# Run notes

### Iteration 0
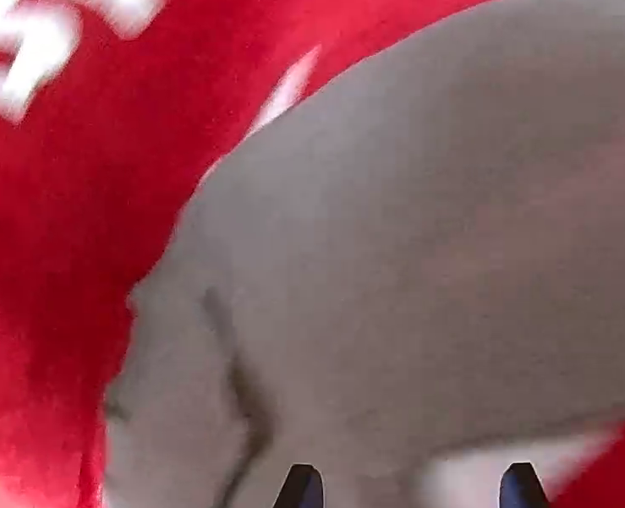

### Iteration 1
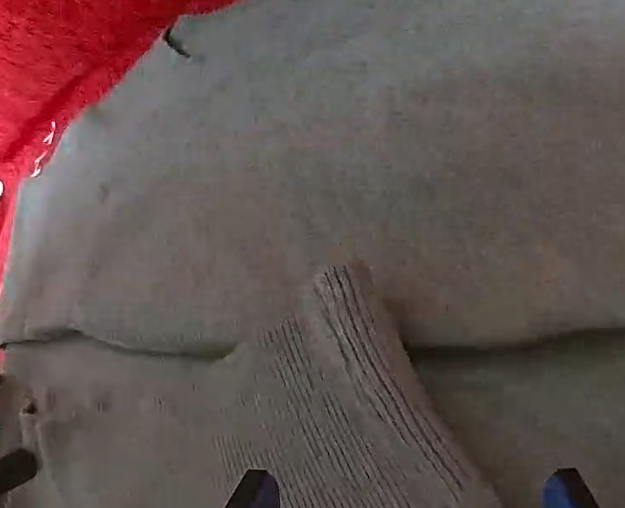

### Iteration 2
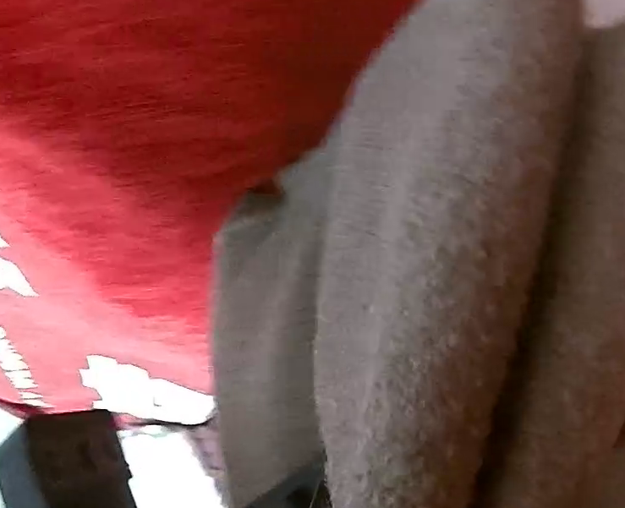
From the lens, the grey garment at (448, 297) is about 73 mm away.
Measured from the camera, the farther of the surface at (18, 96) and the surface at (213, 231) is the surface at (213, 231).
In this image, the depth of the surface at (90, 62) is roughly 177 mm.
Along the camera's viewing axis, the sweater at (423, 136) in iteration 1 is 167 mm out.
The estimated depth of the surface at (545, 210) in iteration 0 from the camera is 132 mm.
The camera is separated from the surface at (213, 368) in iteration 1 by 191 mm.
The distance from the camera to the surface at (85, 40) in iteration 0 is 240 mm.
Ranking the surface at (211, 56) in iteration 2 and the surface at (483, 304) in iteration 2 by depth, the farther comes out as the surface at (211, 56) in iteration 2.
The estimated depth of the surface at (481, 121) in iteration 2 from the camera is 75 mm.
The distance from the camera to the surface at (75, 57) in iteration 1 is 346 mm.
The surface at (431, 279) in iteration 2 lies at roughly 75 mm from the camera.
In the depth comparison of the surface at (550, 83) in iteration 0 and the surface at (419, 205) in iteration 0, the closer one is the surface at (550, 83) in iteration 0.
